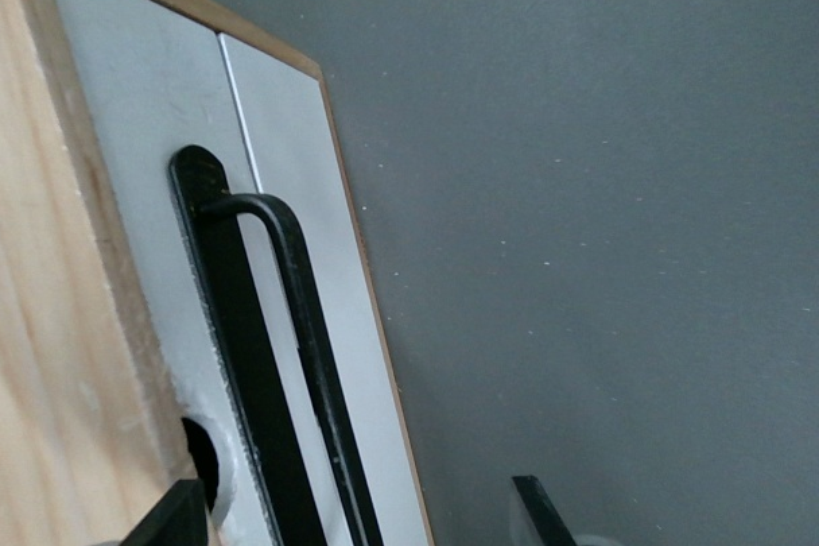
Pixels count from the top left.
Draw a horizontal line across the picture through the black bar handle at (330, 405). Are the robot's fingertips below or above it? Below.
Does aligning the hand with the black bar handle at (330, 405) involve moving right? No.
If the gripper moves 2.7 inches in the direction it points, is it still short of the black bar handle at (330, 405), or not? No.
